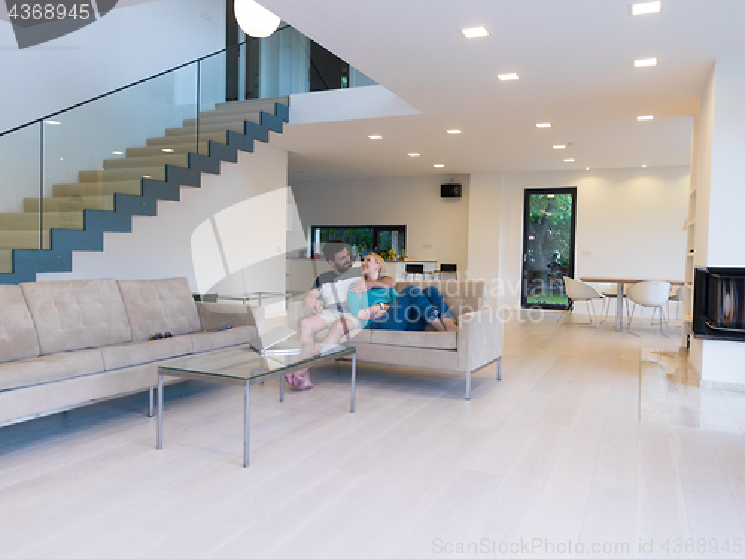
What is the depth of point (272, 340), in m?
3.775
